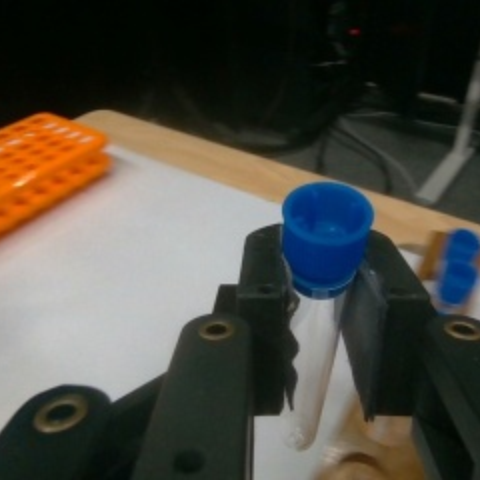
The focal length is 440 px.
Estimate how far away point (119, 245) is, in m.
0.408
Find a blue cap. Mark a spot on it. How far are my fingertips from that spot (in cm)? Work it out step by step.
Where the fingertips would meet: pixel (305, 264), depth ≈ 11.2 cm
Blue cap: pixel (459, 277), depth ≈ 19.5 cm
Forward = object depth - fingertip depth = 19.5 - 11.2 = 8.3 cm
Right of the fingertips ≈ 7.6 cm
Down from the fingertips ≈ 1.0 cm
Straight-line distance = sqrt(forward^2 + right^2 + down^2) = sqrt(8.3^2 + 7.6^2 + 1.0^2) = 11.3 cm
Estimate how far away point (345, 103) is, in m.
1.994
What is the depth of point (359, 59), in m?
1.953
